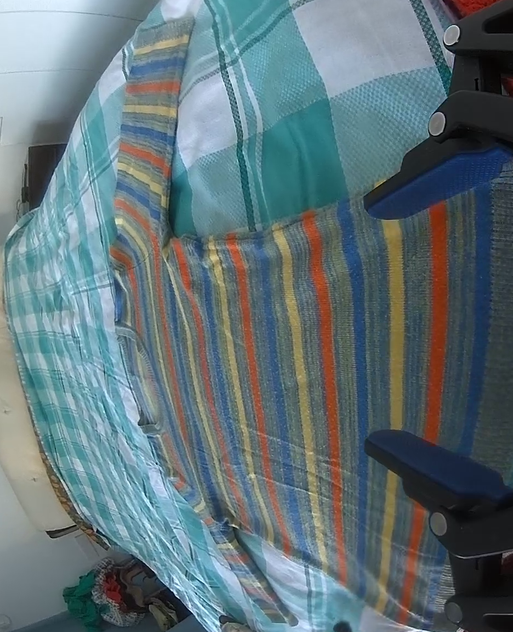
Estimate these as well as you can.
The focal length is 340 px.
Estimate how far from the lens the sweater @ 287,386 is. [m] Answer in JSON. {"answer_m": 0.259}
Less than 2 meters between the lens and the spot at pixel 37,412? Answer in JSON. {"answer": true}
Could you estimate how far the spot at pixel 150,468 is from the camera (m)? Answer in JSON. {"answer_m": 0.606}
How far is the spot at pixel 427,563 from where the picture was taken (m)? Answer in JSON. {"answer_m": 0.184}
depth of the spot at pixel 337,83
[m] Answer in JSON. {"answer_m": 0.165}
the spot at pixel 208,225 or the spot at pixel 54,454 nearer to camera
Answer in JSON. {"answer": "spot at pixel 208,225"}
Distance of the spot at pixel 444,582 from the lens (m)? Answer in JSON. {"answer_m": 0.175}
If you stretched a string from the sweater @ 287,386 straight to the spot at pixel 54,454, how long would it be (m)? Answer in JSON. {"answer_m": 1.678}
